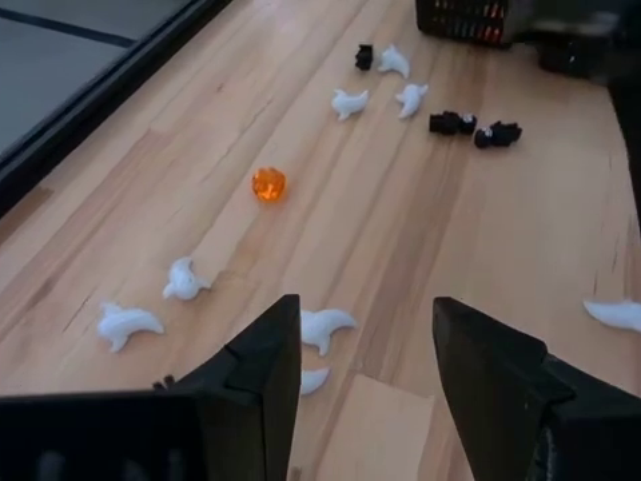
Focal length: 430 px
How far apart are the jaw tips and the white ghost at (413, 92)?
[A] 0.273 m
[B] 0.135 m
A
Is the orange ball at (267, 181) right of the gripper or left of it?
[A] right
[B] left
B
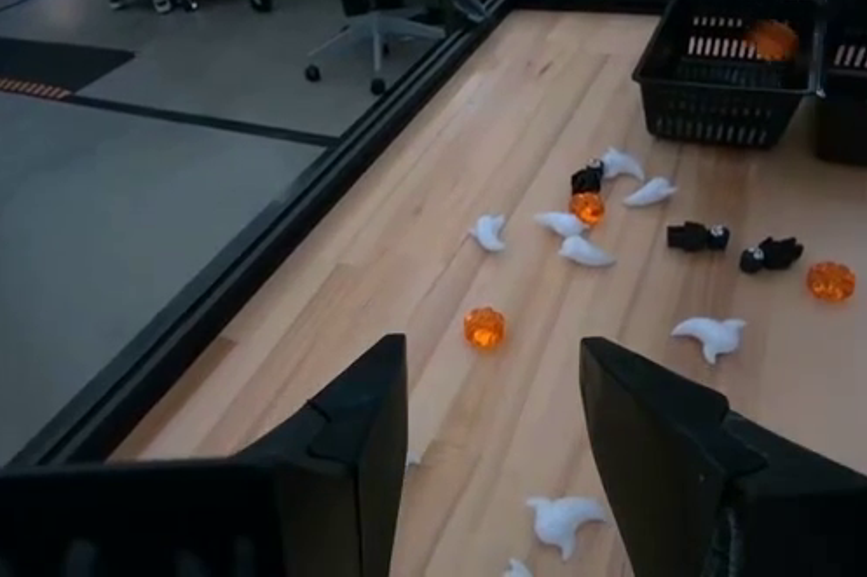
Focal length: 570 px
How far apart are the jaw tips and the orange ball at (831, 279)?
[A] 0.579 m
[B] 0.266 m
B
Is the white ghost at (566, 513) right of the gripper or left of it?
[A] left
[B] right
B
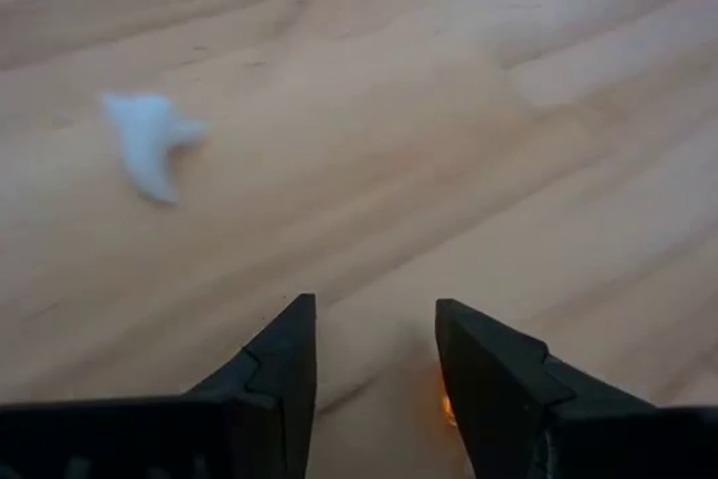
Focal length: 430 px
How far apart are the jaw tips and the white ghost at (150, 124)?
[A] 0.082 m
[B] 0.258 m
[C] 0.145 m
A
